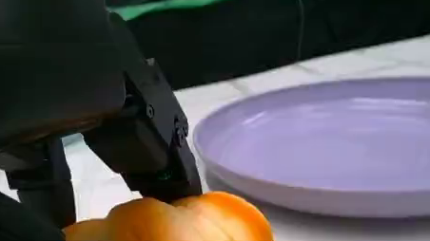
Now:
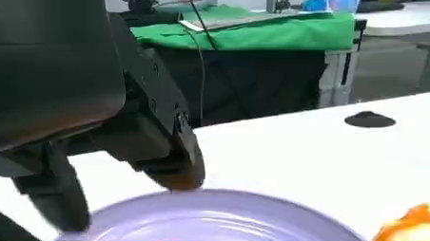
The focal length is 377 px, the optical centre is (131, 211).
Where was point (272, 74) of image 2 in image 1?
[380, 14]
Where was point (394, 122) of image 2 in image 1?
out of view
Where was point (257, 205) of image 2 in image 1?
[400, 90]
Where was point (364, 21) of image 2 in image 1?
out of view
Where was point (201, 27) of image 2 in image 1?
out of view
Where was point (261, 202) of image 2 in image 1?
[404, 86]
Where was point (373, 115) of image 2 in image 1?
out of view
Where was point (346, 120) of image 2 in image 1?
out of view
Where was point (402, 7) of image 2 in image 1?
out of view
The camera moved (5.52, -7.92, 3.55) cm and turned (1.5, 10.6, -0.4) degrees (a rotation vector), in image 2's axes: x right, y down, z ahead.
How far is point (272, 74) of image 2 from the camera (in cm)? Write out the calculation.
Match in image 1: (380, 14)
Lens distortion: too large to triangulate
Estimated depth ≈ 80.7 cm
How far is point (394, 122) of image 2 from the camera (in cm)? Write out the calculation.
Match in image 1: out of view, so can't triangulate
Estimated depth ≈ 47.6 cm
